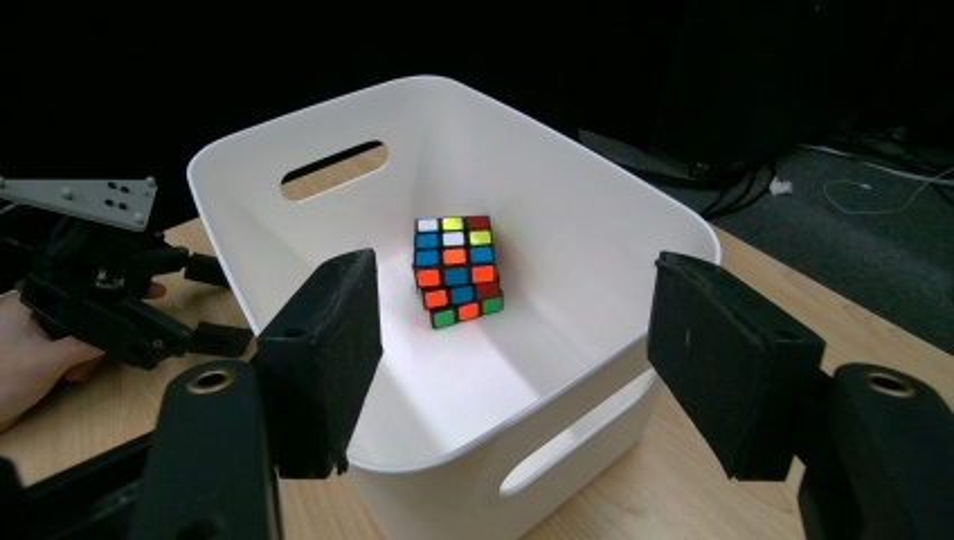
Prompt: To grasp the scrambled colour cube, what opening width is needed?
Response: 56 mm

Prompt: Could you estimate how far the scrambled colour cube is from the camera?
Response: 338 mm

